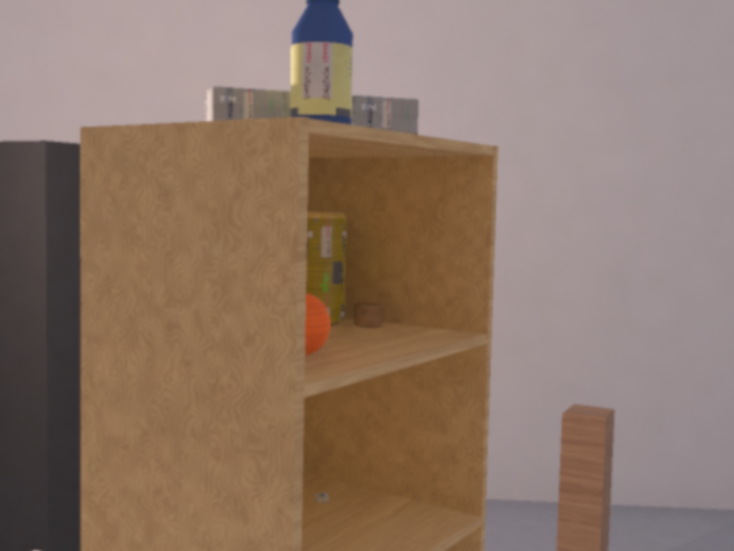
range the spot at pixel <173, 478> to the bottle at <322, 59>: 37.3 cm.
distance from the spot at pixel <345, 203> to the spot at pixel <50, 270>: 131.6 cm.
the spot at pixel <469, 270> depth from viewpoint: 90.3 cm.
